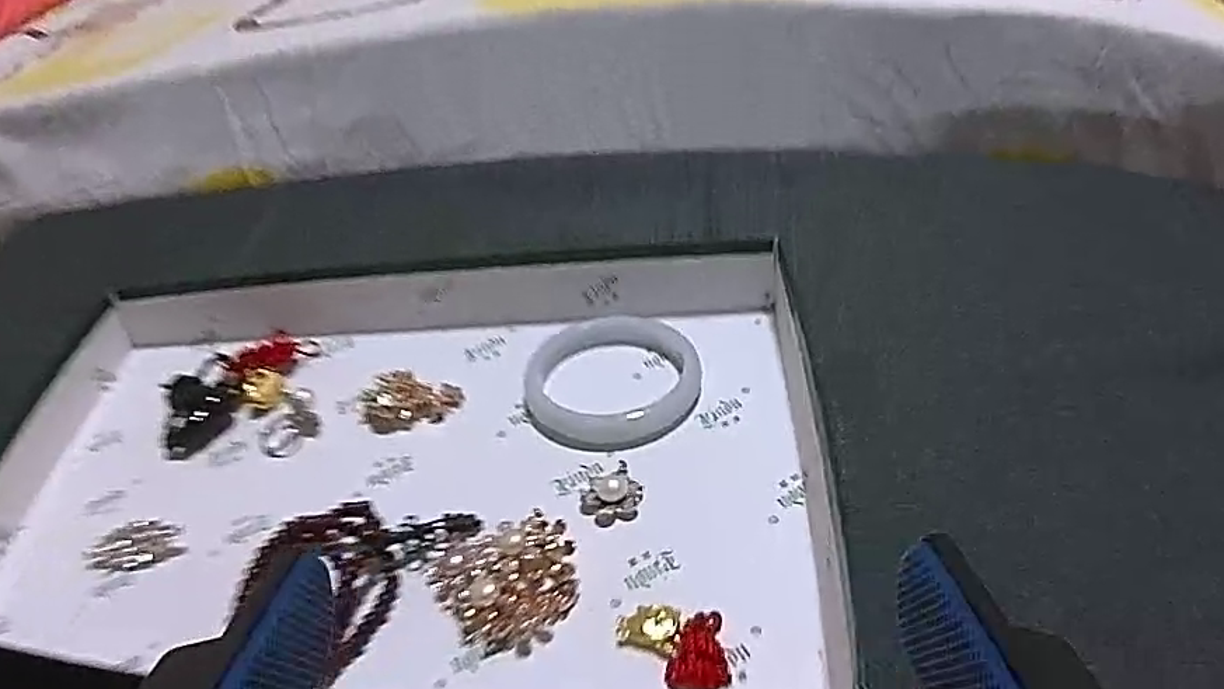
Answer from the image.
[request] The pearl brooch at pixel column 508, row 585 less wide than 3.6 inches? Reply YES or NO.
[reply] YES
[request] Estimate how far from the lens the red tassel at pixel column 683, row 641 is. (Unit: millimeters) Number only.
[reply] 233
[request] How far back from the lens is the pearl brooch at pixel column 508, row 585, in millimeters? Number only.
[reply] 263
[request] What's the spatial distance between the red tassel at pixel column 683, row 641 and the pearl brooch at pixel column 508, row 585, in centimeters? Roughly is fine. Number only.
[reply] 6
